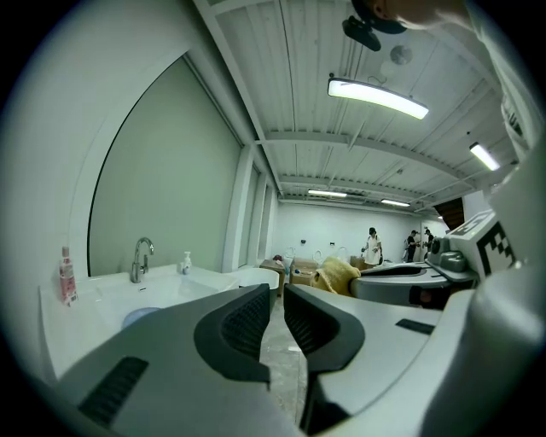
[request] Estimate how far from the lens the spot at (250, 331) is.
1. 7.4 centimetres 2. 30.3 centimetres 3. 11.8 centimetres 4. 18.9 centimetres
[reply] 1. 7.4 centimetres
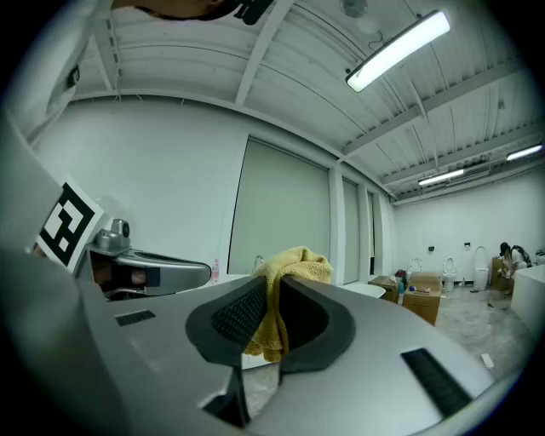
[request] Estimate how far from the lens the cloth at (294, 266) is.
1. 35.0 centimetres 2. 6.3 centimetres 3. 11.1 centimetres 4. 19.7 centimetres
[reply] 3. 11.1 centimetres
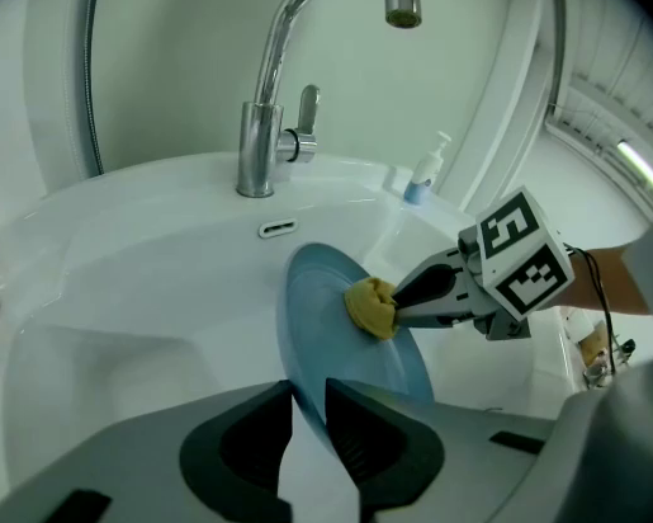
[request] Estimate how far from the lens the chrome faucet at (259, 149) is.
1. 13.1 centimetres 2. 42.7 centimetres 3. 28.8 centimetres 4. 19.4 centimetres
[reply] 4. 19.4 centimetres
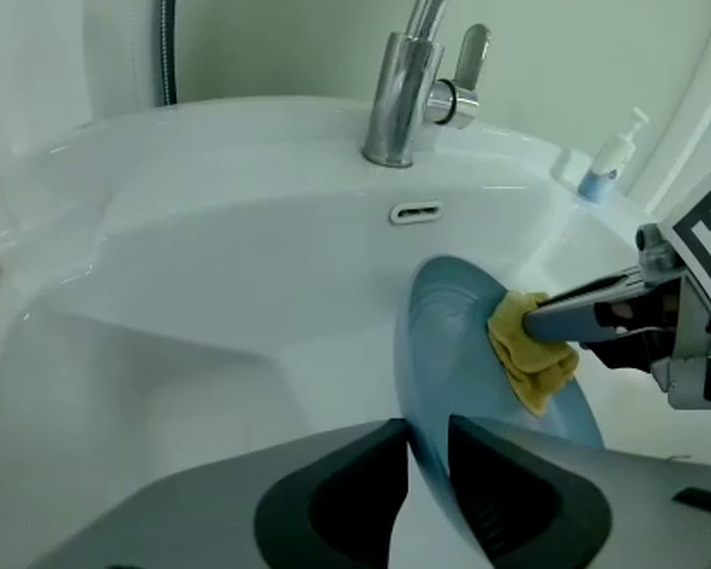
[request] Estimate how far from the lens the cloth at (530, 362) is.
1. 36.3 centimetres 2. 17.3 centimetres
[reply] 2. 17.3 centimetres
